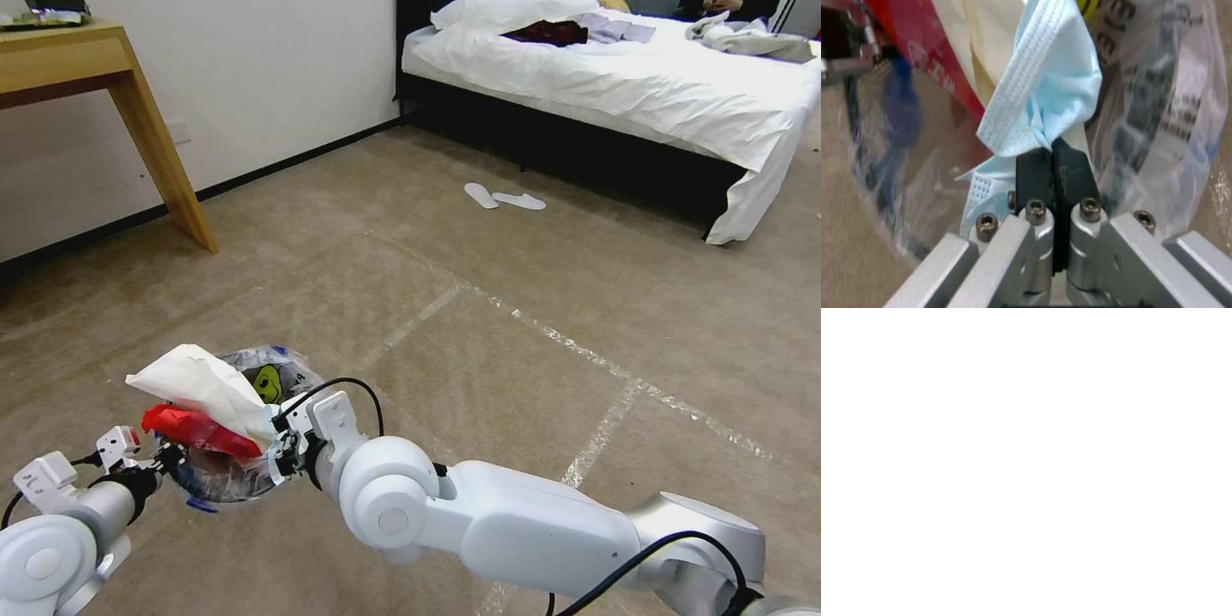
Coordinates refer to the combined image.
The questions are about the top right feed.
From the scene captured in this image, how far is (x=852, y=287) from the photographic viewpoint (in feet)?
2.015

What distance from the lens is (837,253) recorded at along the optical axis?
641 millimetres

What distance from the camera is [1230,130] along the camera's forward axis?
57.3 cm

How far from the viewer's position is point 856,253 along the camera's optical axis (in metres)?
0.639

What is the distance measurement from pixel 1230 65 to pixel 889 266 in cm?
95.1

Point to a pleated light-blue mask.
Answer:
[1044,86]

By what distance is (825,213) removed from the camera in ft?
2.222

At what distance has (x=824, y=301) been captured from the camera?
0.610 meters

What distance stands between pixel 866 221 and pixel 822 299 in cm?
16.4

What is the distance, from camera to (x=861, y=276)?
0.618 m

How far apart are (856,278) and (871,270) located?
0.140 ft

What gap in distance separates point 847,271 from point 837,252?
0.173 feet

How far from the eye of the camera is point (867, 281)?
2.006 feet

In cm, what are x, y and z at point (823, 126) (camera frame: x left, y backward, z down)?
(66.1, -77.9, -6.8)

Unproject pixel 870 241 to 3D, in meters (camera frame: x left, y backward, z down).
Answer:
(0.415, -0.643, 0.174)
